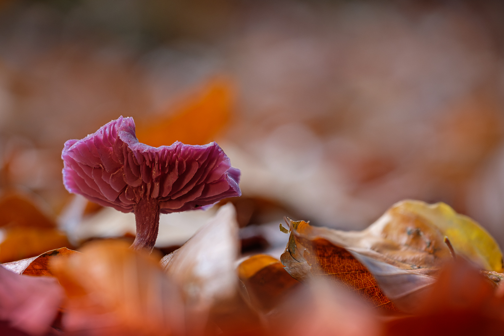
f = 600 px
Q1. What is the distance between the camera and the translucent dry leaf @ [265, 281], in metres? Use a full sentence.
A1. The range from the camera to the translucent dry leaf @ [265, 281] is 0.115 m.

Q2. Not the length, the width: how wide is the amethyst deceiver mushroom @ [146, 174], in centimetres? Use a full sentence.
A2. Measured across, the amethyst deceiver mushroom @ [146, 174] comes to 3.6 cm.

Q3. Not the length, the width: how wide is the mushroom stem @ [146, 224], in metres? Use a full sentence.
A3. Width-wise, the mushroom stem @ [146, 224] comes in at 0.005 m.

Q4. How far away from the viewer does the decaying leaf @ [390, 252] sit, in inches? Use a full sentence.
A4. The decaying leaf @ [390, 252] lies at roughly 5.2 in from the camera.

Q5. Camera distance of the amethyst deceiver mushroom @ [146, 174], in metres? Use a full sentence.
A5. The distance between the lens and the amethyst deceiver mushroom @ [146, 174] is 0.121 m.

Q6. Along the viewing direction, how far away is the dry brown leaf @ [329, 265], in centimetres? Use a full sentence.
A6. The z-distance from the camera to the dry brown leaf @ [329, 265] is 10.8 cm.

